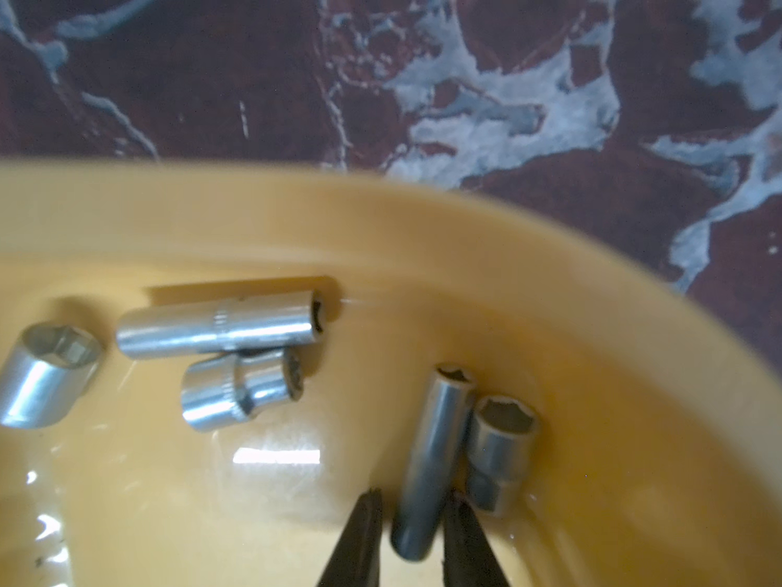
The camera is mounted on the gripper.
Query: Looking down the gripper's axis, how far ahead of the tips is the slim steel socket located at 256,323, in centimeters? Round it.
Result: approximately 1 cm
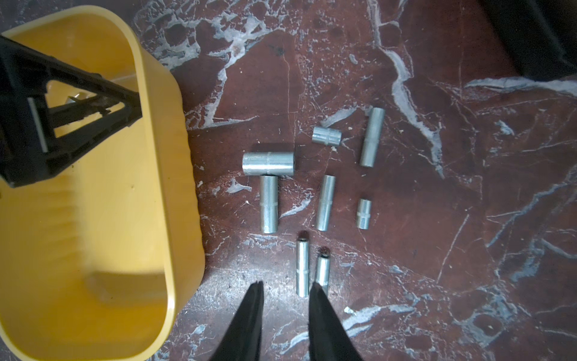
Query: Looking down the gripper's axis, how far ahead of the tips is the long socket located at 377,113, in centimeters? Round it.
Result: approximately 11 cm
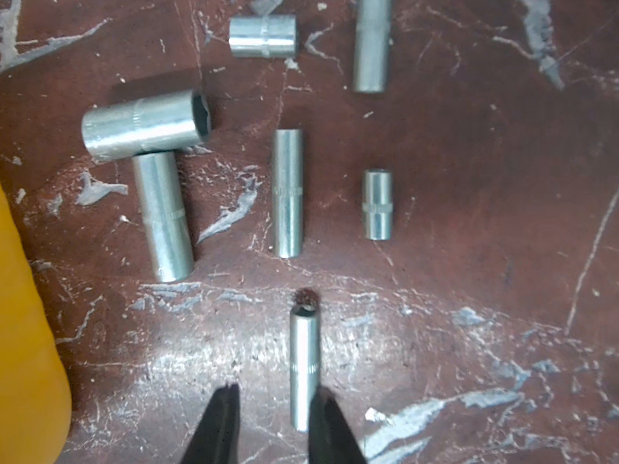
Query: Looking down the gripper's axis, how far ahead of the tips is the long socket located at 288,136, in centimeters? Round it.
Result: approximately 8 cm
